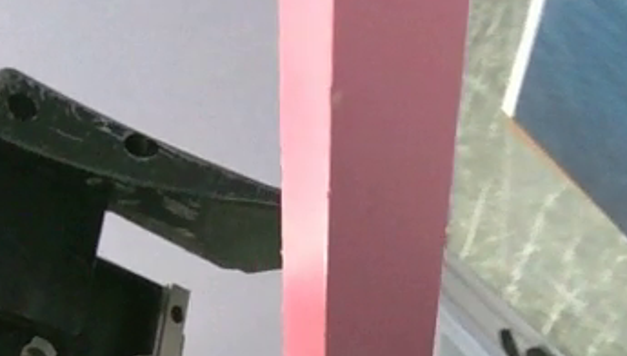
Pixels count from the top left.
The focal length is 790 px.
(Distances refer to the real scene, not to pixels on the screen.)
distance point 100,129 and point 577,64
43.3 cm
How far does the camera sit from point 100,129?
22.6 cm
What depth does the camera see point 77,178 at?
22.5 cm
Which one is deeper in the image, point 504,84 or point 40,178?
point 504,84
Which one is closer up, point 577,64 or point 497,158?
point 577,64
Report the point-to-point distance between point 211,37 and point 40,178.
45.7 cm
